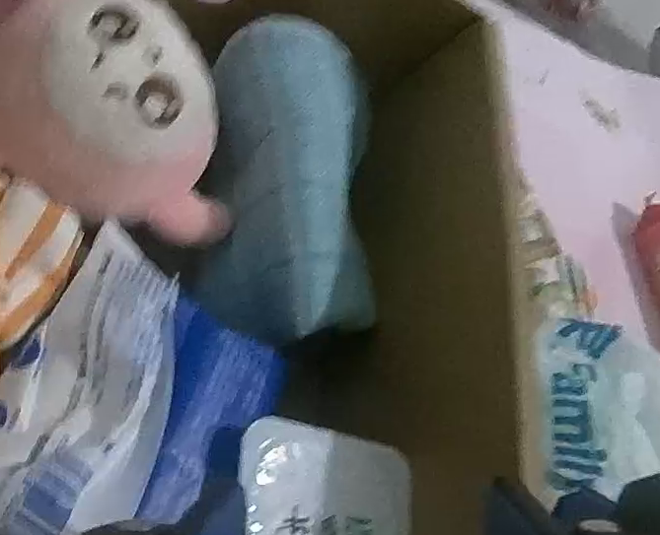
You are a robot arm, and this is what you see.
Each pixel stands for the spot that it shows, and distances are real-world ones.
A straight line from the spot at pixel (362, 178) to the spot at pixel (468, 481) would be 168 mm long.
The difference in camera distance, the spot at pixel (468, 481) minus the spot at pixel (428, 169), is -86 mm.
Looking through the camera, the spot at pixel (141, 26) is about 248 mm away.
